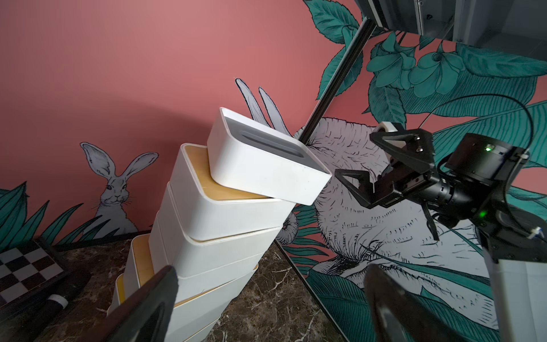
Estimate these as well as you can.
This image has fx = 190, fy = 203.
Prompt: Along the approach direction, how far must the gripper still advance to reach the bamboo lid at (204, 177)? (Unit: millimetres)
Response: 145 mm

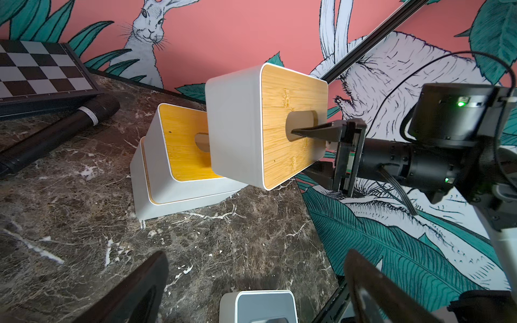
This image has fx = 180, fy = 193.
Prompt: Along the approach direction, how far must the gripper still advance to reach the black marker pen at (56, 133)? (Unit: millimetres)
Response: 232 mm

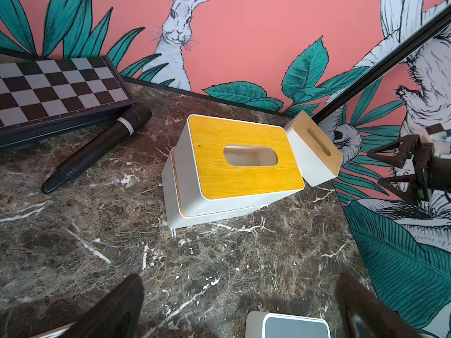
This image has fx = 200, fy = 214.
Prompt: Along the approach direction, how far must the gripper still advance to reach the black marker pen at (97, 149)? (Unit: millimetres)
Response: 280 mm

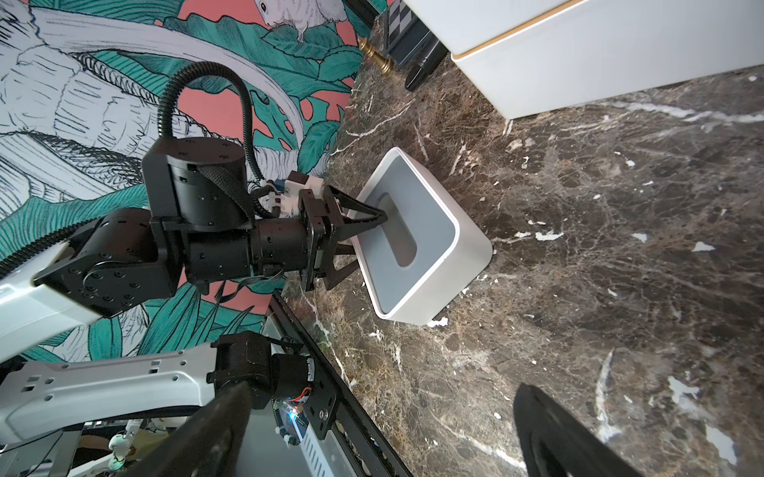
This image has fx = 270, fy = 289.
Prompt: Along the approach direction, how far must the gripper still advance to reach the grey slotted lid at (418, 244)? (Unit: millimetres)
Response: 172 mm

